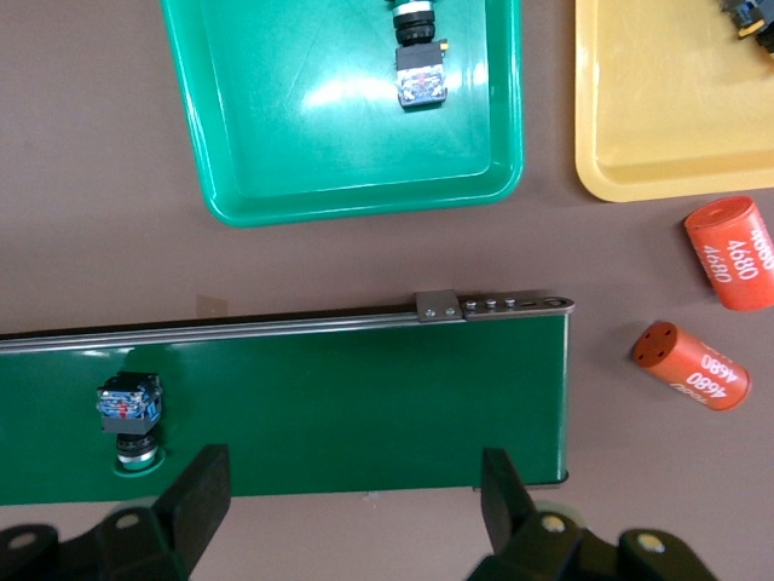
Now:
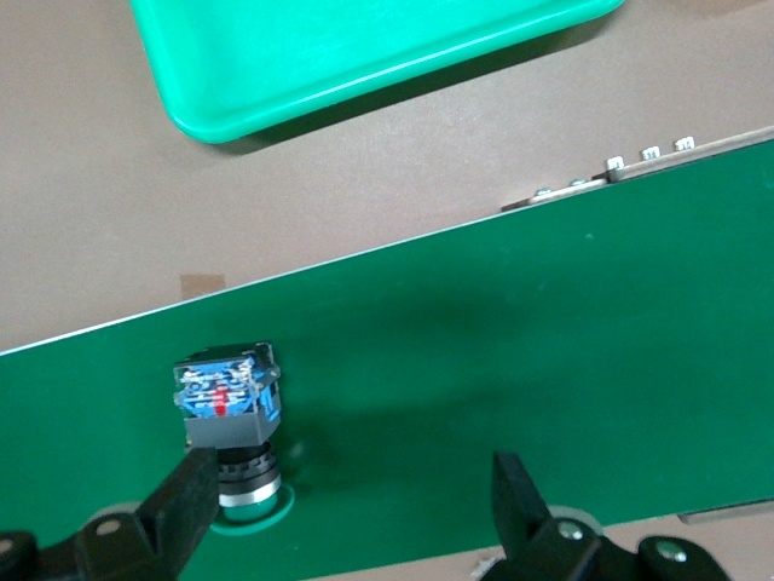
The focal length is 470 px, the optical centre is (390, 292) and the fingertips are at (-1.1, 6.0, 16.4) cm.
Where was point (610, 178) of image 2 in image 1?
[465, 317]
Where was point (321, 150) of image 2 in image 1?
[305, 235]
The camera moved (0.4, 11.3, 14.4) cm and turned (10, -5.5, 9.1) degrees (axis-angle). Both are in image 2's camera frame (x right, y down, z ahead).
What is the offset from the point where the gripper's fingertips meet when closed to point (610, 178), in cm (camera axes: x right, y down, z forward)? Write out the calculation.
Match in image 1: (465, 317)
Lens distortion: small
Without the rotation = (465, 317) rotated by (-10, 5.5, -9.1) degrees = (524, 385)
Shift in y = 385 - 178 = 207 px
Pixels from centre = 385 - 292 = 93 px
Depth = (focal length · move down - pixels from centre · move ahead) / shift = (470 · 11.3 - 93 · 14.4) / 207 = (5311 - 1339.2) / 207 = 3971.8 / 207 = 19.2 cm
Right of the camera = (x - centre x) · depth / focal length = (610 - 390) · 19.2 / 470 = 9.0 cm
Down from the camera = (y - centre y) · depth / focal length = (178 - 292) · 19.2 / 470 = -4.7 cm
From the fingertips = (right, down, depth) - fingertips = (9.0, -4.7, 19.2) - (-1.1, 6.0, 16.4) = (10.1, -10.7, 2.8) cm
Would closing now pinch that exact spot? no
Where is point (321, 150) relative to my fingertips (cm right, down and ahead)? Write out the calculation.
Match in image 1: (305, 235)
Lens distortion: small
Without the rotation = (305, 235) rotated by (-10, 5.5, -9.1) degrees = (350, 328)
Shift in y = 328 - 150 = 178 px
Pixels from centre = 328 - 292 = 36 px
Depth = (focal length · move down - pixels from centre · move ahead) / shift = (470 · 11.3 - 36 · 14.4) / 178 = (5311 - 518.4) / 178 = 4792.6 / 178 = 26.9 cm
Right of the camera = (x - centre x) · depth / focal length = (321 - 390) · 26.9 / 470 = -3.9 cm
Down from the camera = (y - centre y) · depth / focal length = (150 - 292) · 26.9 / 470 = -8.1 cm
From the fingertips = (right, down, depth) - fingertips = (-3.9, -8.1, 26.9) - (-1.1, 6.0, 16.4) = (-2.8, -14.1, 10.5) cm
Would closing now pinch that exact spot? no
